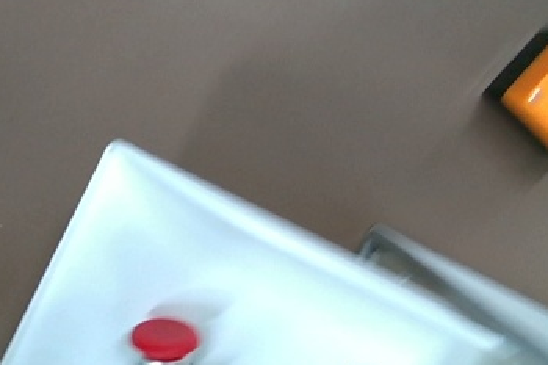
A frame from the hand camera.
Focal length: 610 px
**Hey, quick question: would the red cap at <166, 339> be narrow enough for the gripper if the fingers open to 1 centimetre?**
no

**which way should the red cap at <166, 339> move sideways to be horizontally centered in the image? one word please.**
right

